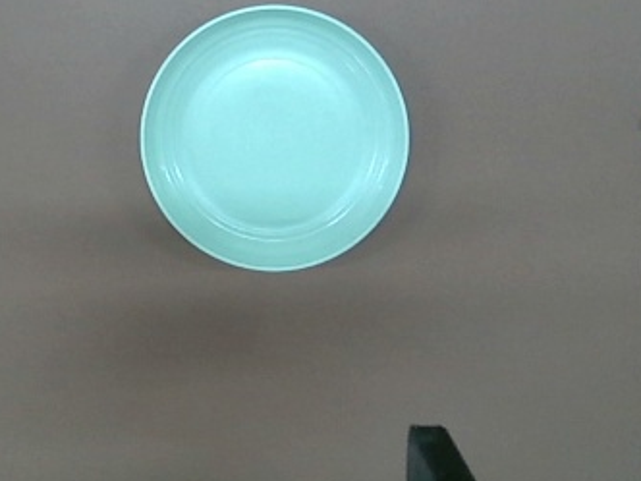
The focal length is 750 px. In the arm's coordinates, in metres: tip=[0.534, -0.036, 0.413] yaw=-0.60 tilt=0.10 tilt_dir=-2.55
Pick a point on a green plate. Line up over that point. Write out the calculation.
Green plate: at (277, 136)
Going straight down, the gripper lands at: (241, 144)
Offset right in the image ≈ 0.027 m
Offset up in the image ≈ 0.005 m
Image right, in the arm's axes = (cos(yaw), sin(yaw)) = (cos(-0.60), sin(-0.60)) = (0.825, -0.565)
Image up, in the arm's axes = (-sin(yaw), cos(yaw)) = (0.565, 0.825)
Move = offset right · image right + offset up · image up = 0.027 · (0.825, -0.565) + 0.005 · (0.565, 0.825) = (0.025, -0.011) m
Target = tip + move = (0.534, -0.036) + (0.025, -0.011) = (0.559, -0.047) m
Distance to move = √(0.025² + (-0.011)²) = 0.027 m
Lined up already (within 0.02 m)? 0.027 ≥ 0.02, so no
